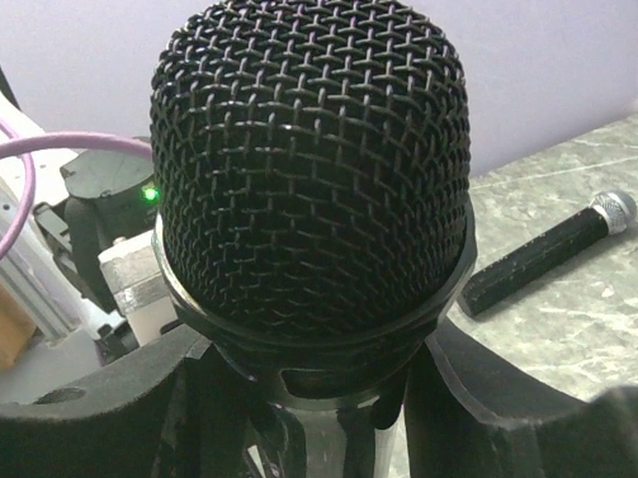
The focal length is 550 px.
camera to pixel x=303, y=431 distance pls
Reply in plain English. Approximately 9.7 centimetres.
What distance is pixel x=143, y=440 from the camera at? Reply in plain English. That's 6.7 centimetres.
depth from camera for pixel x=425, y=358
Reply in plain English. I'd say 9.5 centimetres.
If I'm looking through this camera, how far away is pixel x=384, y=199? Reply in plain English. Roughly 6.6 centimetres.
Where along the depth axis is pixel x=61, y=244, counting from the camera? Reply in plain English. That's 37.0 centimetres.
